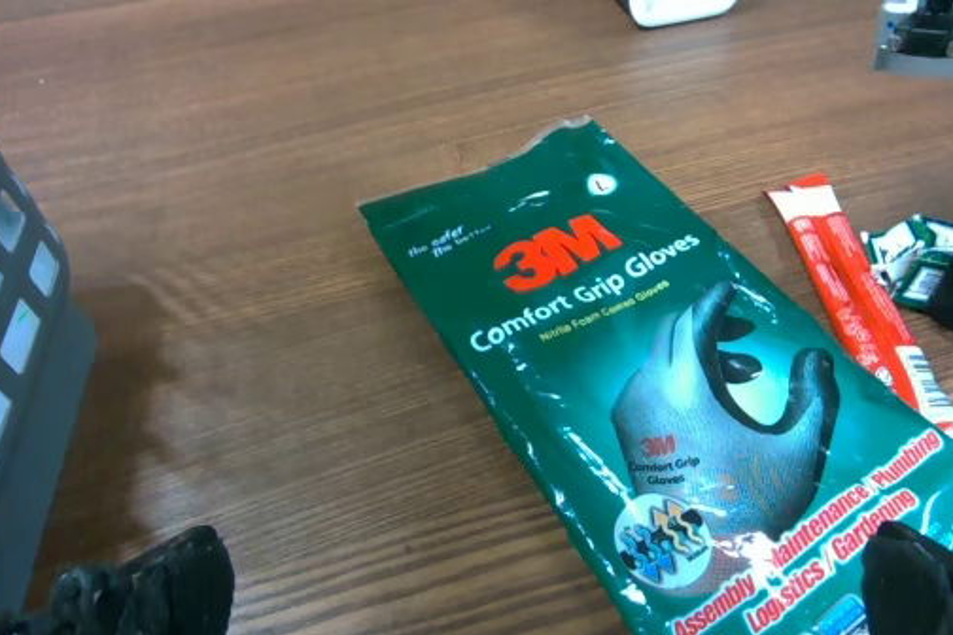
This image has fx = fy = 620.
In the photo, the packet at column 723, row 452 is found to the right of the gripper.
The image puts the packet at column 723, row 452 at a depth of nine inches.
